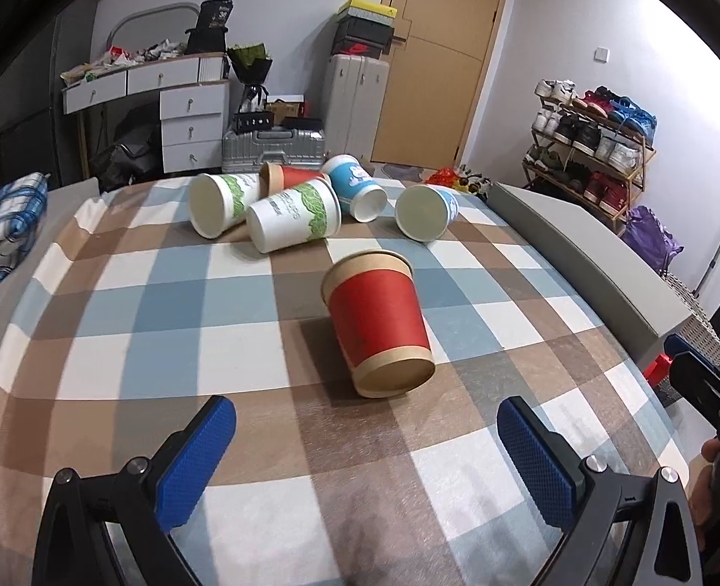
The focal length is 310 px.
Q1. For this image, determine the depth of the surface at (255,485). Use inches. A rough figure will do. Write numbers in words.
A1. six inches

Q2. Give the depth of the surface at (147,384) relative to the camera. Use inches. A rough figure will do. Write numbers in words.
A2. seven inches

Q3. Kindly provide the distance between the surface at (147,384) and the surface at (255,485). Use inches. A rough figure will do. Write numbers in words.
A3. four inches

